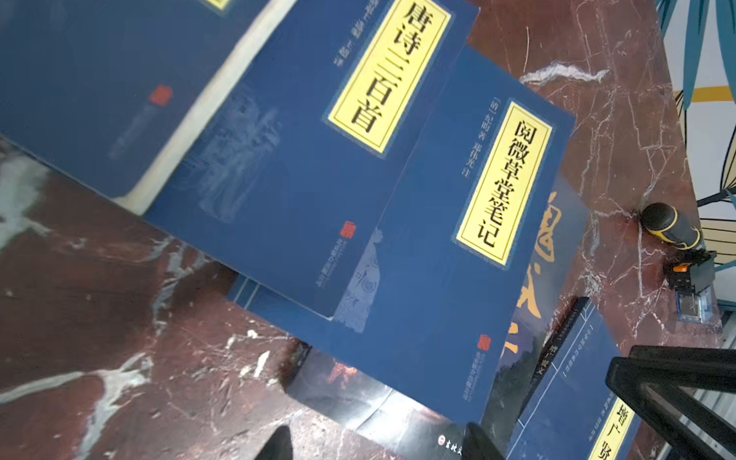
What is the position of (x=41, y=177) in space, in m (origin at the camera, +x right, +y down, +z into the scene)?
(-0.124, -0.018, 0.131)

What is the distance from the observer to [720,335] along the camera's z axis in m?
0.411

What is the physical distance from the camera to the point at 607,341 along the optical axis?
275 mm

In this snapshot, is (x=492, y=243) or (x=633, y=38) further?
(x=633, y=38)

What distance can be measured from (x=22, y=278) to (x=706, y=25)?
0.622 metres

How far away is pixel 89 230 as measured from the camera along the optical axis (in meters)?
0.135

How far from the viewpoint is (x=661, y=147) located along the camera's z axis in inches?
13.99

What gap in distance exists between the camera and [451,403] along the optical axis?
15.2cm

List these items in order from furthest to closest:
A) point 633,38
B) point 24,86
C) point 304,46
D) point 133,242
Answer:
point 633,38 → point 304,46 → point 133,242 → point 24,86

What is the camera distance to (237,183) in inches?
5.75

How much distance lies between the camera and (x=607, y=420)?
268 millimetres

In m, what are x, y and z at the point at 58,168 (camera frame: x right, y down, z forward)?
(-0.102, -0.019, 0.114)

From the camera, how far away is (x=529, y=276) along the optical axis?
0.747 ft

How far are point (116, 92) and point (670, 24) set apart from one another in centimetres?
57.0

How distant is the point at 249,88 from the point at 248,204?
1.93 inches

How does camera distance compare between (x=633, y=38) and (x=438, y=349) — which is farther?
(x=633, y=38)

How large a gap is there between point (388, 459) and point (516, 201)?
0.160 meters

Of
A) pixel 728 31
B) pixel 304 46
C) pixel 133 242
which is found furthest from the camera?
pixel 728 31

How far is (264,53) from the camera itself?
0.516 feet

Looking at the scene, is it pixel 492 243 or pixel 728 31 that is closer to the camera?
pixel 492 243

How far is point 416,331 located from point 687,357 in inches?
5.37

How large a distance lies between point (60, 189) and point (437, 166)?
16.5 centimetres

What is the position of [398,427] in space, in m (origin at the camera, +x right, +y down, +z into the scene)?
(0.017, 0.101, 0.175)
